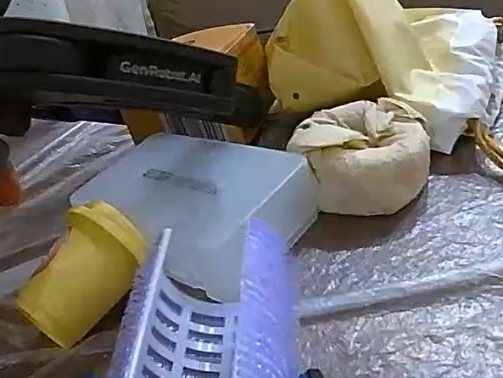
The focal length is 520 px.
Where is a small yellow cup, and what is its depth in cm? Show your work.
Location: (86, 285)
Endpoints: (45, 337), (122, 213)
Size in the image = √((122 - 45)² + (337 - 213)²) = 146 px
Actual size ≈ 4.7 cm
Distance = focal length · actual size / size in the image = 520 · 4.7 / 146 = 16.7 cm
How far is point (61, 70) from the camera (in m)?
0.123
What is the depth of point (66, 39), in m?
0.124
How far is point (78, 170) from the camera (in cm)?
27.3
